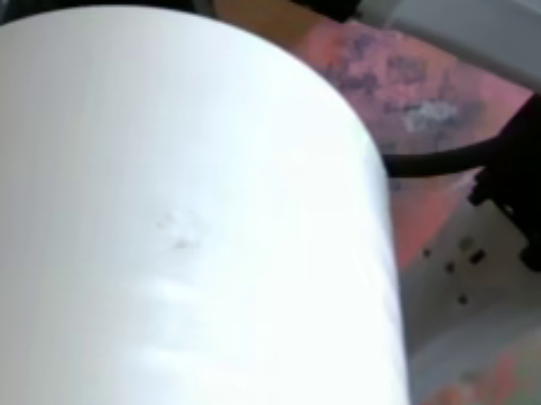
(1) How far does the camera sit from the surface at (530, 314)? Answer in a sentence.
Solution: The surface at (530, 314) sits 0.402m from the camera.
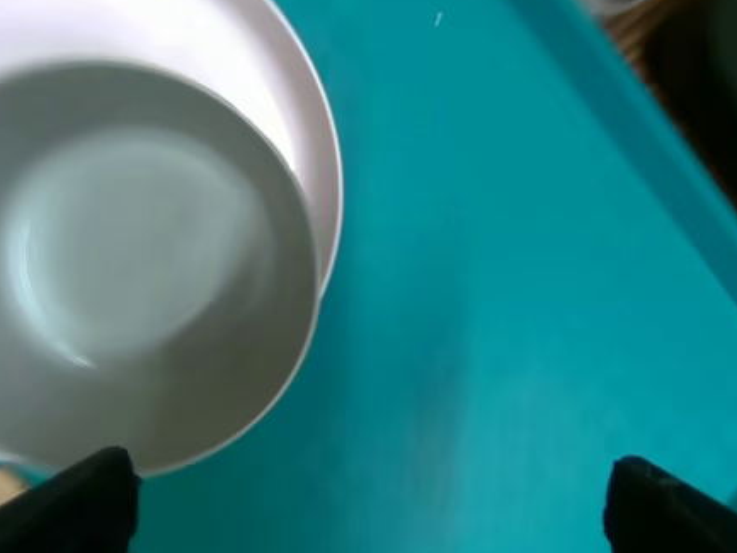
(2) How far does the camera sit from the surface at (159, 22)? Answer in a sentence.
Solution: The surface at (159, 22) sits 0.189m from the camera.
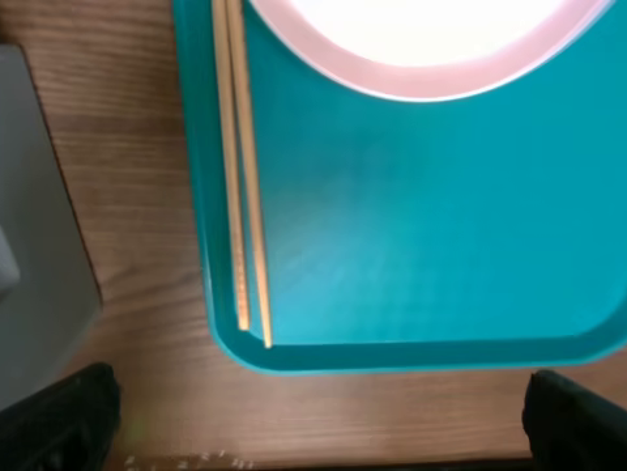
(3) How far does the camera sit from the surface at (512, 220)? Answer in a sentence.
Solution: The surface at (512, 220) sits 0.259m from the camera.
